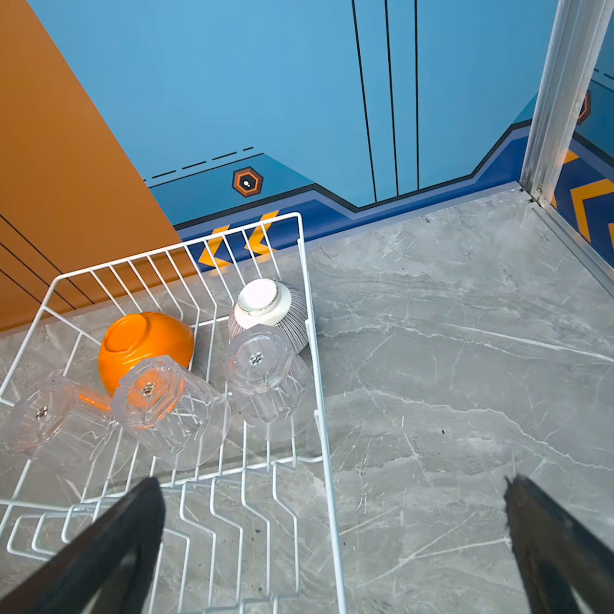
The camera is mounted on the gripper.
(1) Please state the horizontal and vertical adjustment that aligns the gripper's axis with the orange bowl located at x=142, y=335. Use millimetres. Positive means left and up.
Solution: +219, -131
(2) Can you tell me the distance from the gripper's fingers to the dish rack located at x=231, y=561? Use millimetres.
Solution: 303
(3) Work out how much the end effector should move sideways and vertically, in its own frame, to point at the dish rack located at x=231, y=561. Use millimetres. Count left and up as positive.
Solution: +93, -261
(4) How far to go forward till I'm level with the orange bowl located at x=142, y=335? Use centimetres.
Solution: 28.1
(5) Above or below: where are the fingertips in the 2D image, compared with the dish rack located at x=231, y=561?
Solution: above
